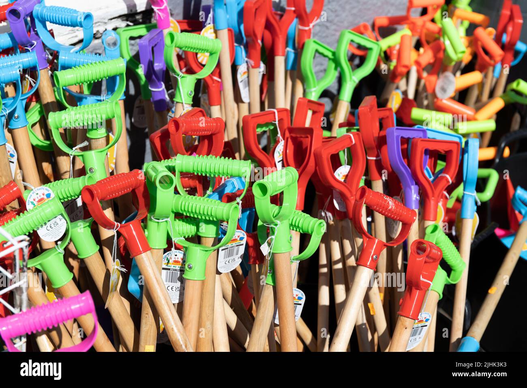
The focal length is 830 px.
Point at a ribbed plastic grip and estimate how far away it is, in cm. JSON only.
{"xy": [210, 166], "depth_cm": 95.3}
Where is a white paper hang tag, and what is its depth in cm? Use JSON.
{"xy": [54, 223], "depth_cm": 92.4}
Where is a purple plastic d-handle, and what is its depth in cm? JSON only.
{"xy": [154, 65], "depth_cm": 121.9}
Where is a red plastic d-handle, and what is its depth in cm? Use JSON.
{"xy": [115, 191], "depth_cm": 93.6}
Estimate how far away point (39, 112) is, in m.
1.146
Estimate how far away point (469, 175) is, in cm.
118.9
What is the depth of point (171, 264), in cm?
100.9
